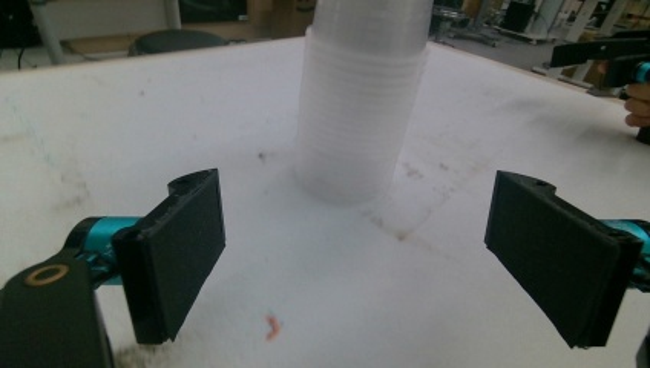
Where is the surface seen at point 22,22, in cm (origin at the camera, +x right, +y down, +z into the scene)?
(-137.4, -73.4, 150.4)

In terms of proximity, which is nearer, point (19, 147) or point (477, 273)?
point (477, 273)

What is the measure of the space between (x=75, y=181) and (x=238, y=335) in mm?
148

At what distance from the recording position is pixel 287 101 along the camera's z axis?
1.110 feet

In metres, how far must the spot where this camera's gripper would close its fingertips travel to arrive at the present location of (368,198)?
0.110

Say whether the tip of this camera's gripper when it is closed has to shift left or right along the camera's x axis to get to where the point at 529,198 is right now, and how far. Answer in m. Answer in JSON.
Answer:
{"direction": "right", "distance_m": 0.043}

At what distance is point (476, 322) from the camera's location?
6.23 inches

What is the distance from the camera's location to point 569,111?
1.424 ft

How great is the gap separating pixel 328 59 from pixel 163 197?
0.127 metres

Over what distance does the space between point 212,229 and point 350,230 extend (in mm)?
115

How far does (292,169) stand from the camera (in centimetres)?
24.3

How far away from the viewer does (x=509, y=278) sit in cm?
18.3

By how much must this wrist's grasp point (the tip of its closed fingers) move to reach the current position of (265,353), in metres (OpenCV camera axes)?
(-0.033, 0.061, 0.020)

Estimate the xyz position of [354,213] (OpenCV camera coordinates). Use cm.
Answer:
(1.9, 1.9, 21.1)

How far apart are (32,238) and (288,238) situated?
5.05 inches

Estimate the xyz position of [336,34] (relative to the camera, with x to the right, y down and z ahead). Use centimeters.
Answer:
(0.6, -7.5, 16.7)

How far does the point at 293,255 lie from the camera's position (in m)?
0.178

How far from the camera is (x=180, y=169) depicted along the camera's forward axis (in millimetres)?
226

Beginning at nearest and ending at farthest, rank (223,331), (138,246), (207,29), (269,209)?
(138,246) < (223,331) < (269,209) < (207,29)

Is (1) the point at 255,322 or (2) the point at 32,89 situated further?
(2) the point at 32,89

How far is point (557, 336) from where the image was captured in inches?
6.22

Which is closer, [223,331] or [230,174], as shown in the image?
[223,331]

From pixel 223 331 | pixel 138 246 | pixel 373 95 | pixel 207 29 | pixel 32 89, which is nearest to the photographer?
pixel 138 246

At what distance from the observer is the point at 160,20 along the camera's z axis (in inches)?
69.59

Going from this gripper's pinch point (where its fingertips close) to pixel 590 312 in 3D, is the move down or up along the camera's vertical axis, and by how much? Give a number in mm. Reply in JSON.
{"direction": "down", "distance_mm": 19}

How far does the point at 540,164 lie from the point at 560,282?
0.876 feet

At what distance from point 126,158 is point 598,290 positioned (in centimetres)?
25.3
